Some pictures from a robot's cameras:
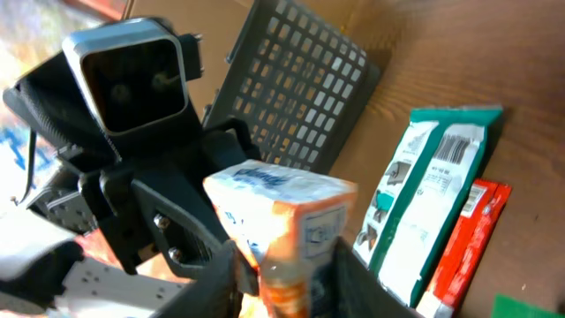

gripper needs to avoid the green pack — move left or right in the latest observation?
Left
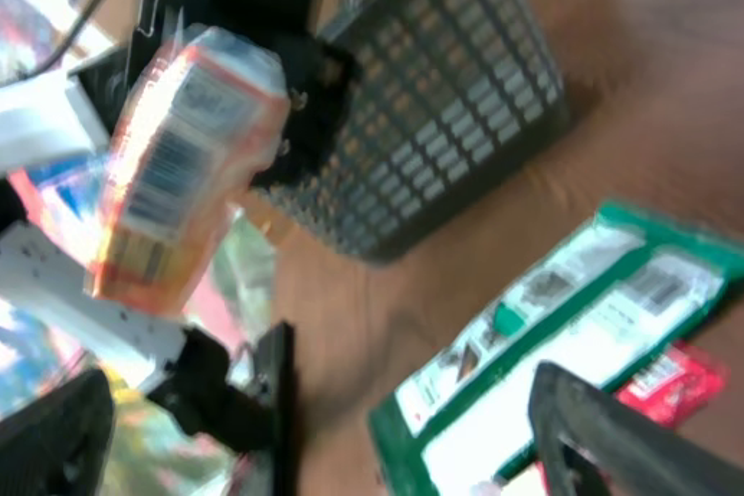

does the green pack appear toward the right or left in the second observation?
Right
